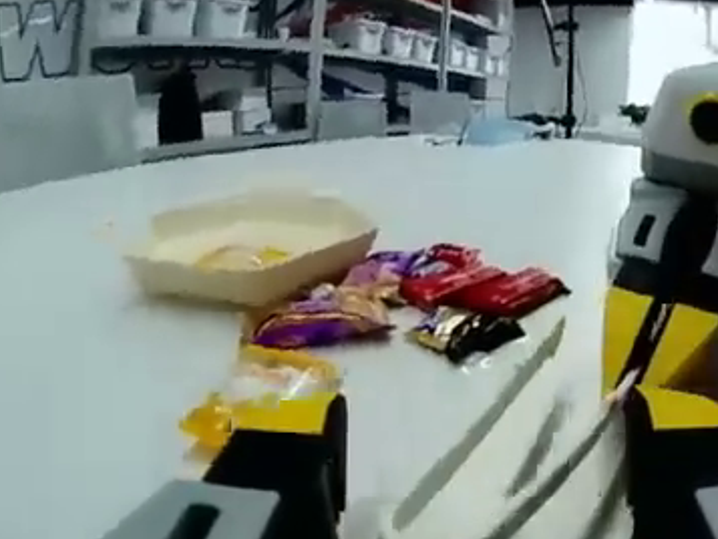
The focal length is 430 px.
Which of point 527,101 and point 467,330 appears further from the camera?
point 527,101

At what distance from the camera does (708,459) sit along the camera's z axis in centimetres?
5.8

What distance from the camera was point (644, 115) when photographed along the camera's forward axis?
3.03 m

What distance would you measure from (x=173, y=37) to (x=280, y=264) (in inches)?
85.50

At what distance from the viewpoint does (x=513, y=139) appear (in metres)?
1.43

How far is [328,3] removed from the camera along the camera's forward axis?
10.002 feet

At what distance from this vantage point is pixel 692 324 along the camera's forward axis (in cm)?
12.6

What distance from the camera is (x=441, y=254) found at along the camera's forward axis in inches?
13.28

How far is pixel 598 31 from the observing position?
4.33 meters

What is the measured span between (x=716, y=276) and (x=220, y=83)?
10.074 feet

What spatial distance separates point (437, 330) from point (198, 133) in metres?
2.56

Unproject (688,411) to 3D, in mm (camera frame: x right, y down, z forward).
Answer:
(77, 40, 78)

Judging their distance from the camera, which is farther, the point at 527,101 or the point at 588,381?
the point at 527,101

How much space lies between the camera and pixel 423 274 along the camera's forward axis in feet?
0.98

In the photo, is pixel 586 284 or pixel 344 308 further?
pixel 586 284

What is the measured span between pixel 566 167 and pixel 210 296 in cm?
84.2

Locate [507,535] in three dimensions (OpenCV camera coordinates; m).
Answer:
(0.041, 0.089, 0.113)

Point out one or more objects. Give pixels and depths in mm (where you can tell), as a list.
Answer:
- yellow packet [256, 395]: 169 mm
- shallow cream container [252, 244]
